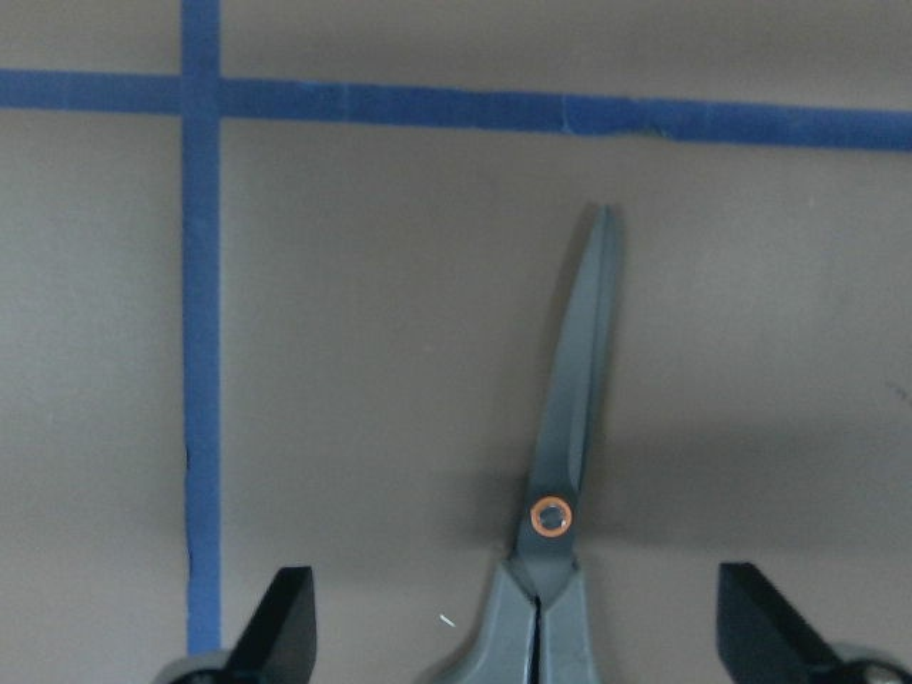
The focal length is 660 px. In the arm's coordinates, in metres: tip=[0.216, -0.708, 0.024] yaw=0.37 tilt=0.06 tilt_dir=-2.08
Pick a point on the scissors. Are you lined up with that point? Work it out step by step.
Scissors: at (533, 637)
Spot straight below the gripper: (509, 549)
Offset right in the image: about 0.007 m
Offset up in the image: about -0.024 m
Image right, in the arm's axes = (cos(yaw), sin(yaw)) = (cos(0.37), sin(0.37)) = (0.932, 0.362)
Image up, in the arm's axes = (-sin(yaw), cos(yaw)) = (-0.362, 0.932)
Move = offset right * image right + offset up * image up = 0.007 * (0.932, 0.362) + (-0.024) * (-0.362, 0.932) = (0.015, -0.020) m
Goal = tip + move = (0.216, -0.708) + (0.015, -0.020) = (0.231, -0.728) m
Length of the move = sqrt(0.015^2 + (-0.020)^2) = 0.025 m
Lined up (within 0.02 m)? 0.025 >= 0.02, so no
